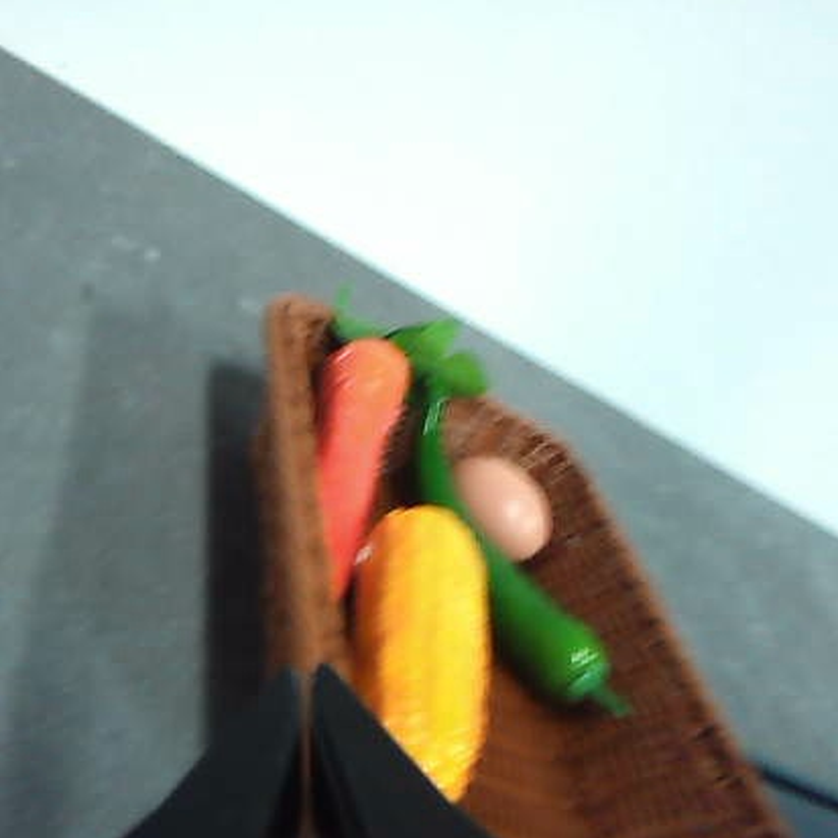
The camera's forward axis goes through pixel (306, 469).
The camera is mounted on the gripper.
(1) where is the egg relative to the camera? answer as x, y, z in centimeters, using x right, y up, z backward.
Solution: (9.7, -1.8, -44.8)
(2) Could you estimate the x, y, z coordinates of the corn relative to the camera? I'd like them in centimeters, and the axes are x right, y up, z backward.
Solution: (3.8, -5.6, -30.0)
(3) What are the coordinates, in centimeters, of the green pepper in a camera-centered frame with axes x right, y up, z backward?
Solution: (9.6, -6.4, -38.8)
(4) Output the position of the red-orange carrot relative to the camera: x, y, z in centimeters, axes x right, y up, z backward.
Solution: (2.1, 0.9, -38.8)
